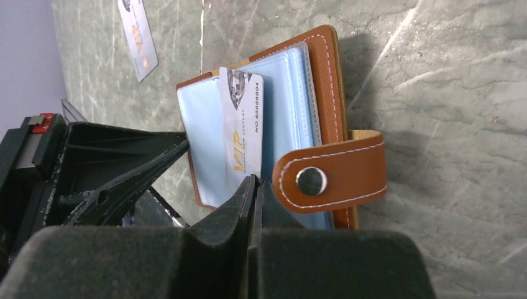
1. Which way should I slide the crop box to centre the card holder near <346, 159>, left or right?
right
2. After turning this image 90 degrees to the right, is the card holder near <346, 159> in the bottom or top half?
bottom
